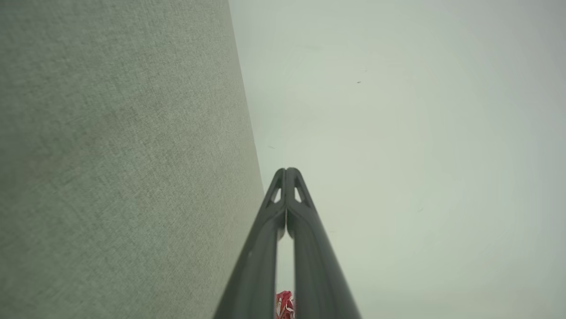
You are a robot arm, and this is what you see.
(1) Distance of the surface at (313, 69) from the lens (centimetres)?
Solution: approx. 53 cm
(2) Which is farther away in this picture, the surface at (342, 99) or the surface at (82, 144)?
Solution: the surface at (342, 99)
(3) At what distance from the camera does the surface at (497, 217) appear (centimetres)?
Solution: approx. 59 cm
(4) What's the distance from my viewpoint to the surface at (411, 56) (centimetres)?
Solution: approx. 46 cm
